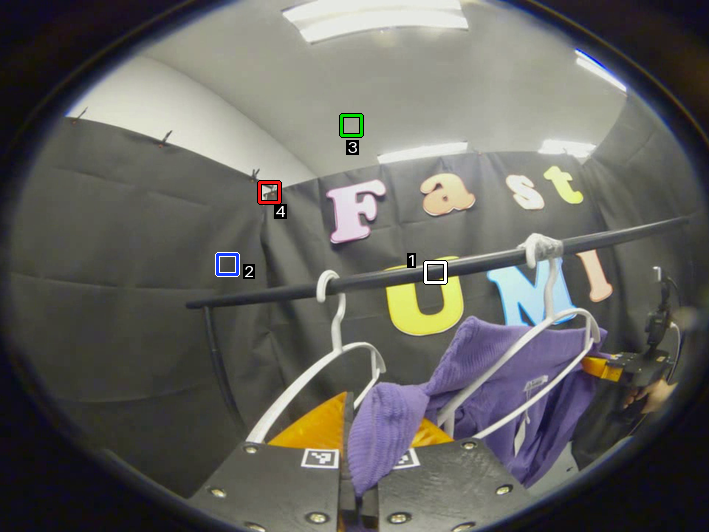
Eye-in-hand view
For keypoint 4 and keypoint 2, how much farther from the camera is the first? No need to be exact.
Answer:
39 centimeters
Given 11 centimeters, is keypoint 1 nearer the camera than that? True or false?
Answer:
false
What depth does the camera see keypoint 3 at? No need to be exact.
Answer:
223 centimeters
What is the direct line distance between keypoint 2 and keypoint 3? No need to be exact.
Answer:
228 centimeters
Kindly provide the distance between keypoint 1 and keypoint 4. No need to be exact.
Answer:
137 centimeters
